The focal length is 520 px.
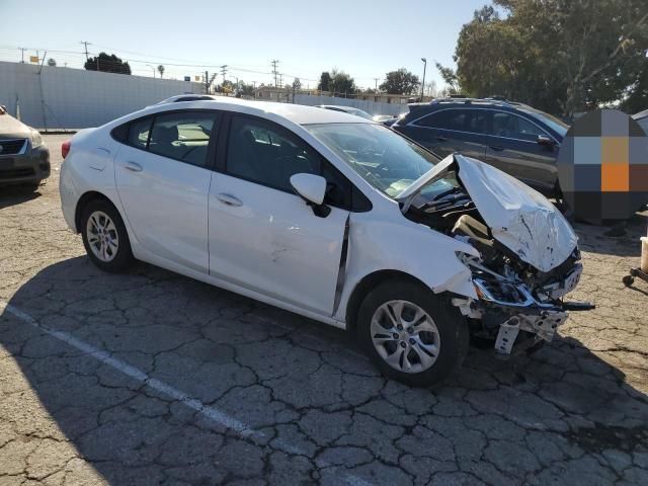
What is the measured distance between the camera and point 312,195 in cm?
331

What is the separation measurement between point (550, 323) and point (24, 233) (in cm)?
575

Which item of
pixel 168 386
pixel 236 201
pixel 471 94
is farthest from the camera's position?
pixel 471 94

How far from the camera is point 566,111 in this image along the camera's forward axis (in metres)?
34.2

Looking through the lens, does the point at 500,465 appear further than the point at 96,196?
No

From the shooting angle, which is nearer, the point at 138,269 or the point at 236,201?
the point at 236,201

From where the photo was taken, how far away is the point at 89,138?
4863 millimetres

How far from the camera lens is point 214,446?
2.70 metres

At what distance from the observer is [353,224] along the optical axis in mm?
3336

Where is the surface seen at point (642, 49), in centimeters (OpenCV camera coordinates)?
(1931, -1176, 3156)

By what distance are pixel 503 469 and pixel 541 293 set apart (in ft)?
3.51

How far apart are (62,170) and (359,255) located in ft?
10.9

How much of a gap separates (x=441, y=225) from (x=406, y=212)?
0.77 feet

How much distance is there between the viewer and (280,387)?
129 inches

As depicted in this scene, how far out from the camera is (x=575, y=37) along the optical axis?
104ft

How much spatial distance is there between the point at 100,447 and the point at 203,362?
3.12ft

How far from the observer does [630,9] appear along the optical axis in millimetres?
29672

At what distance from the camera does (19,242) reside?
5762 mm

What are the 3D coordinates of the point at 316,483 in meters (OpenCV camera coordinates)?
(-0.04, 1.15, 2.48)

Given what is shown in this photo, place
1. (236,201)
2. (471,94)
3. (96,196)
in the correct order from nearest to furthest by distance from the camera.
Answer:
(236,201) < (96,196) < (471,94)

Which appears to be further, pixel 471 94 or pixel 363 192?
pixel 471 94

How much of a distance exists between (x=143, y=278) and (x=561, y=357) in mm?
3666

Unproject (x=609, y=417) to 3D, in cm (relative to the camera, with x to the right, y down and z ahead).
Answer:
(174, 107, 318)
